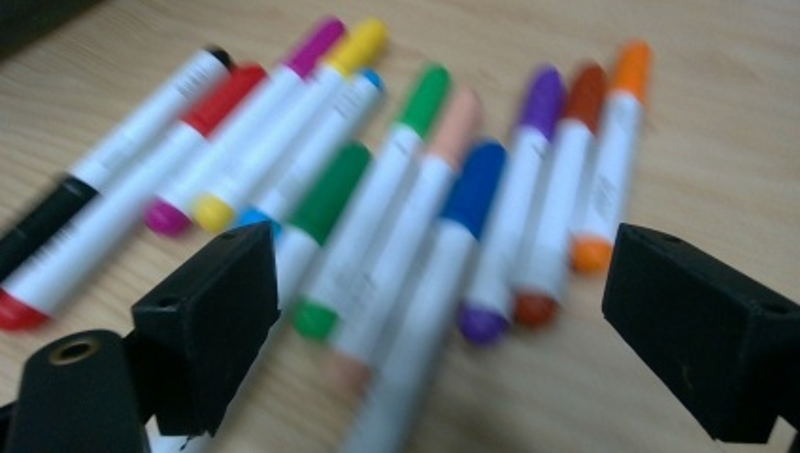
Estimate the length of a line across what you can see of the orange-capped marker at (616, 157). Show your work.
Physical size ≈ 1.5 cm
Opposite edges: (596, 152), (631, 161)
Size in pixels = sqrt((631 - 596)^2 + (161 - 152)^2) = 36 px
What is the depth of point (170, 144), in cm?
16.1
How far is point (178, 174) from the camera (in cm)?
15.5
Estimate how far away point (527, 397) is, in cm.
12.9
